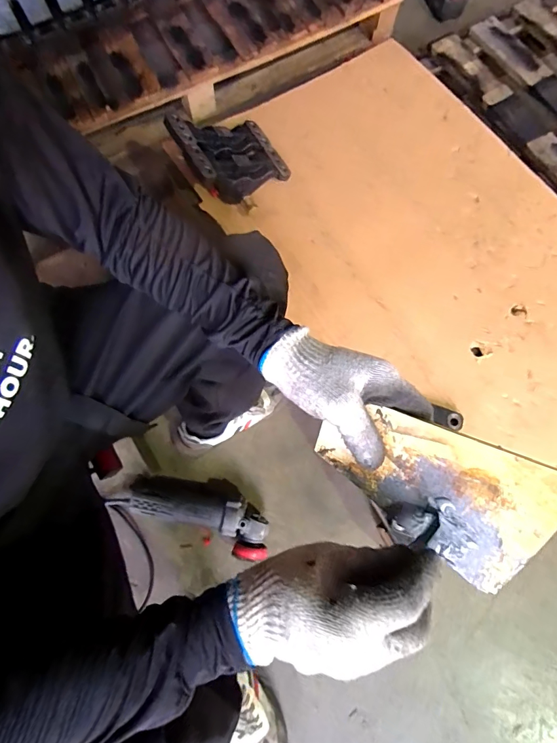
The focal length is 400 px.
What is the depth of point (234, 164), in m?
0.76
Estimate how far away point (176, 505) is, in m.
0.73
